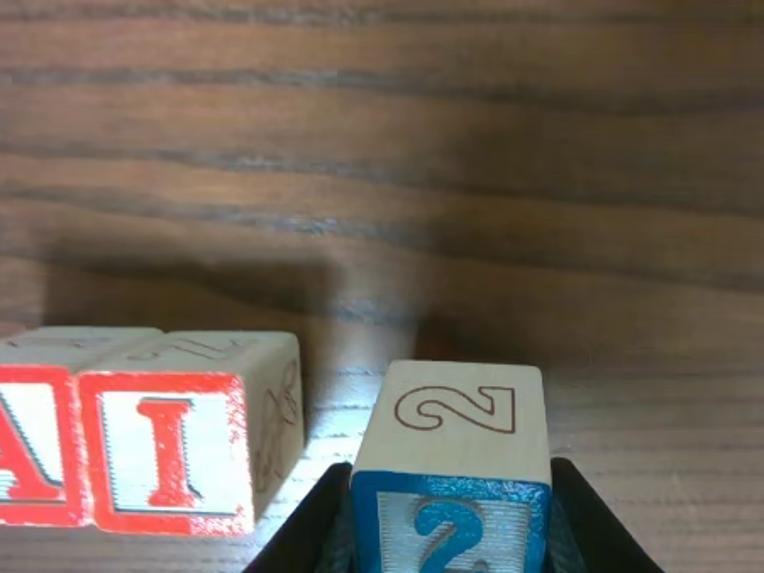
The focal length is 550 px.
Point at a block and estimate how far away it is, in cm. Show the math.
Position in the image: (451, 480)
Opposite edges: (353, 479), (549, 489)
Span in pixels = √((549 − 353)² + (489 − 479)²) = 196 px
Real span ≈ 2.8 cm
Depth = focal length × real span / span in pixels = 550 × 2.8 / 196 = 7.9 cm
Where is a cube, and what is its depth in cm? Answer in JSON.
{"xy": [192, 400], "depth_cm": 9.2}
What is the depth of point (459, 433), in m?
0.087
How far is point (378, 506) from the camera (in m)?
0.082
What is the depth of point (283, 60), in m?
0.111
